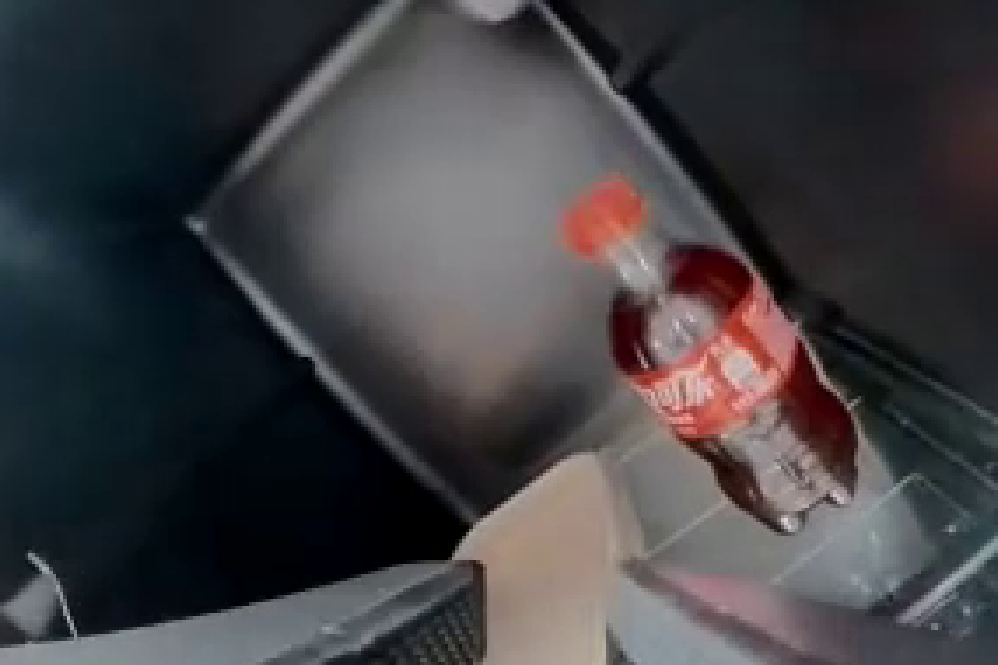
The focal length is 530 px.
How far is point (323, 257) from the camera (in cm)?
38.8
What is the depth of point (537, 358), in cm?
39.6
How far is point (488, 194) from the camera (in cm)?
37.0
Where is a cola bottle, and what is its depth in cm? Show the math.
Pixel: (723, 362)
Endpoints: (646, 401), (776, 300)
Size in pixels = sqrt((776 - 646)^2 + (401 - 300)^2) = 165 px
True size: about 6.1 cm
Depth = focal length * true size / size in pixels = 530 * 6.1 / 165 = 19.6 cm
